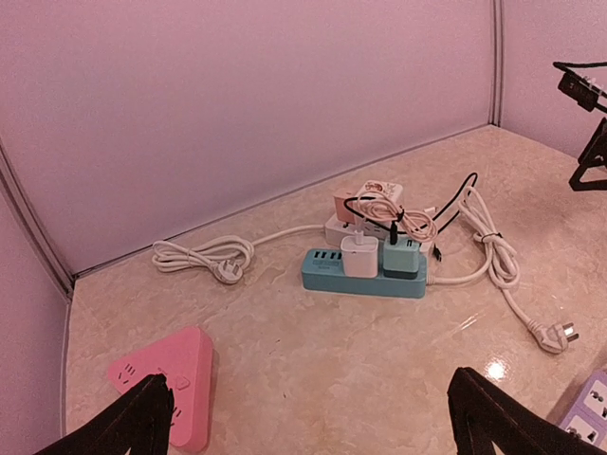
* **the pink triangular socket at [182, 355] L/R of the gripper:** Left
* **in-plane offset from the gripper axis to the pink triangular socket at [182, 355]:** Left: 128 mm, then down: 172 mm
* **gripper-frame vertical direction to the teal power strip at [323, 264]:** Down
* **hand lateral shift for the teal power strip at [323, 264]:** Right: 25 mm
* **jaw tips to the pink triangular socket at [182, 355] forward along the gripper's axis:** 165 mm
